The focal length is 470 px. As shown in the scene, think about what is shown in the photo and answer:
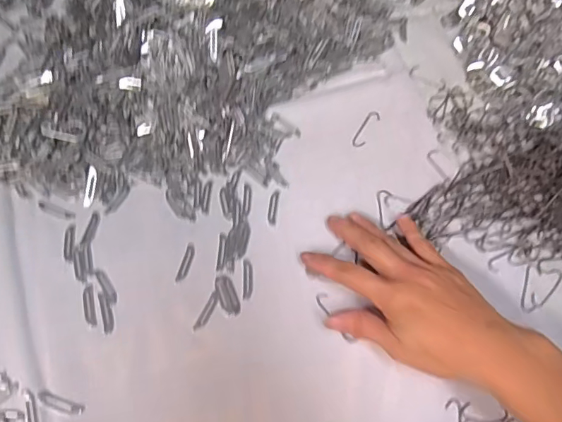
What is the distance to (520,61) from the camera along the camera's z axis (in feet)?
1.476

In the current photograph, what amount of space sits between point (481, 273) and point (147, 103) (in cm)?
32.5

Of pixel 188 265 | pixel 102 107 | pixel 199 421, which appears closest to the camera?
pixel 199 421

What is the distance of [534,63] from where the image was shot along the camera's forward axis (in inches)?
17.69

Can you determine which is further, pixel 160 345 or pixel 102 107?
pixel 102 107

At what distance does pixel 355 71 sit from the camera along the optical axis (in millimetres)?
469

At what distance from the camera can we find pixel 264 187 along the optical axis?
0.414m

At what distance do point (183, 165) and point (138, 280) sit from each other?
10.8cm

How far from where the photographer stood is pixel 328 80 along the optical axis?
1.525ft

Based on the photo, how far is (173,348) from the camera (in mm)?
356

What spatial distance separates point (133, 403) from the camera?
0.340m

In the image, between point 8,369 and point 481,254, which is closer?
point 8,369

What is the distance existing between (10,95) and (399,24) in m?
0.389

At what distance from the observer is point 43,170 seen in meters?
0.399

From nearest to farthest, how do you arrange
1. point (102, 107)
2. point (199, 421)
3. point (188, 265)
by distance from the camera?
point (199, 421)
point (188, 265)
point (102, 107)

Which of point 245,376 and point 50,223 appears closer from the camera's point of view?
point 245,376

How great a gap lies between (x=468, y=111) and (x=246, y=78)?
0.711 feet

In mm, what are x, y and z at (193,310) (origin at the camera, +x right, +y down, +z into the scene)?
(-70, 79, 368)

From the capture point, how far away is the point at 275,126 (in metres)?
0.437

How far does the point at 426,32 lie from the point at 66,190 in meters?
0.388

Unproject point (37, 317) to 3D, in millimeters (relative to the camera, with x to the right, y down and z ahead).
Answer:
(-192, 84, 365)

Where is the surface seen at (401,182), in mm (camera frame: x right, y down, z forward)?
(108, -25, 418)

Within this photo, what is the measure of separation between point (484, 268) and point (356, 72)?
22.3 cm
